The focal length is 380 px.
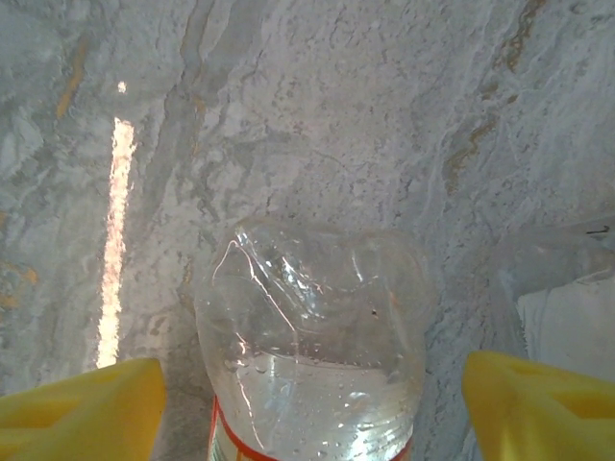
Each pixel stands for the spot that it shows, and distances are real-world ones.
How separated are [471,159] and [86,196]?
0.447ft

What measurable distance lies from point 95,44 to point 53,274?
0.078 metres

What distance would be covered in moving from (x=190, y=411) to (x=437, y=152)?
12.6 cm

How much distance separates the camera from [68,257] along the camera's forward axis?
12.2 centimetres

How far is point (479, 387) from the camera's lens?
0.279 feet

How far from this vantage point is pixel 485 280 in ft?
0.456

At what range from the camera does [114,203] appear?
0.125 meters

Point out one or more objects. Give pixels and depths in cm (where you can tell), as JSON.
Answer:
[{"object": "clear bottle", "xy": [309, 307]}, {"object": "table", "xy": [384, 115], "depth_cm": 13.6}]

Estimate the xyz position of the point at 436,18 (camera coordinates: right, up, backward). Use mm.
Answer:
(48, 80, -140)

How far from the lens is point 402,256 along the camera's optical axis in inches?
5.31

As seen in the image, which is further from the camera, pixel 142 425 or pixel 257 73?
pixel 257 73

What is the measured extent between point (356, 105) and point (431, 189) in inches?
1.62

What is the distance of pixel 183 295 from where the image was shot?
126mm

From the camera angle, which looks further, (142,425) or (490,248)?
(490,248)

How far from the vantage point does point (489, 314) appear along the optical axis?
0.139 m

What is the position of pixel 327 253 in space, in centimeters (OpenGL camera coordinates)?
(0.6, -0.8, -12.9)

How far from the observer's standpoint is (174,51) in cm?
12.8

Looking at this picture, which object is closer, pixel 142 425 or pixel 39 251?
pixel 142 425
